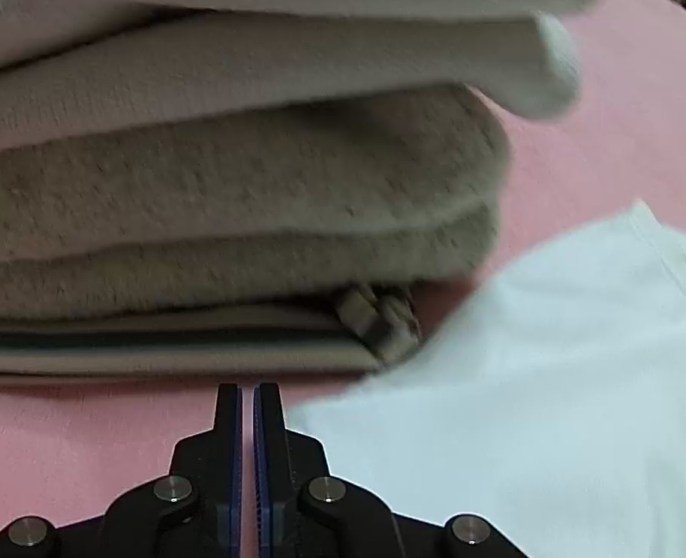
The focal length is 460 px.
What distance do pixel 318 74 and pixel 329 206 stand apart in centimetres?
3.6

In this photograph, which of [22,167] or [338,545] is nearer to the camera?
[338,545]

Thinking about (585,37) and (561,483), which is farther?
(585,37)

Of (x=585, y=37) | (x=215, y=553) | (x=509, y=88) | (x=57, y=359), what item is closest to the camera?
(x=215, y=553)

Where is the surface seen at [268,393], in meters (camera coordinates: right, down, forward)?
(-0.018, 0.029, 0.112)

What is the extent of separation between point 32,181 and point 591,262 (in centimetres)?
21.3

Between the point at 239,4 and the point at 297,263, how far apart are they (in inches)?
3.30

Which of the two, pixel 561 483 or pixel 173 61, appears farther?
pixel 561 483

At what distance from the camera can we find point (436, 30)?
9.3 centimetres

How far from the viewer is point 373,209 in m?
0.122

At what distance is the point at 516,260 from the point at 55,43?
6.99 inches

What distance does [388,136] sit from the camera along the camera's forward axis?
116 mm

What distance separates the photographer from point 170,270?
138mm

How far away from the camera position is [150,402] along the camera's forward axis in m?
0.147

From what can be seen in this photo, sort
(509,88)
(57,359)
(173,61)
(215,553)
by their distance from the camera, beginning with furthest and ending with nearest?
(57,359), (509,88), (173,61), (215,553)

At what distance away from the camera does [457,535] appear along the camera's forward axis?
0.237 ft

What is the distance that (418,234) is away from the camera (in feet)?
0.499

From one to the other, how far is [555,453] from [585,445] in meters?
0.014

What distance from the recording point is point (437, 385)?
14.8 cm

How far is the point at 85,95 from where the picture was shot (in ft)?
0.281

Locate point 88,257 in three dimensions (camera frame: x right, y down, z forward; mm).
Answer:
(-80, -7, 130)

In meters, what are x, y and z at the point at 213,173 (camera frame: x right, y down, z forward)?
(-0.032, -0.027, 0.111)

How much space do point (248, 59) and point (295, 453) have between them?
84mm
